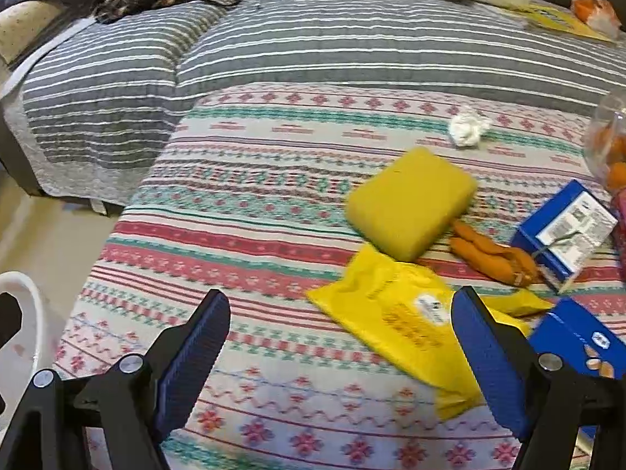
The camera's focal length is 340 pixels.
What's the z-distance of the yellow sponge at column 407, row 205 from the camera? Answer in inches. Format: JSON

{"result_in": 8.9}

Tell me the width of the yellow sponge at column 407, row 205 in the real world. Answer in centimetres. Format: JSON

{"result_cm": 6.2}

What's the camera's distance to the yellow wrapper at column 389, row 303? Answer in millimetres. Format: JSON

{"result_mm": 202}

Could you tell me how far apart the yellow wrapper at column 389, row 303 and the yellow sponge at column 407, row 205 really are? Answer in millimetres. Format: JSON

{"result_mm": 66}

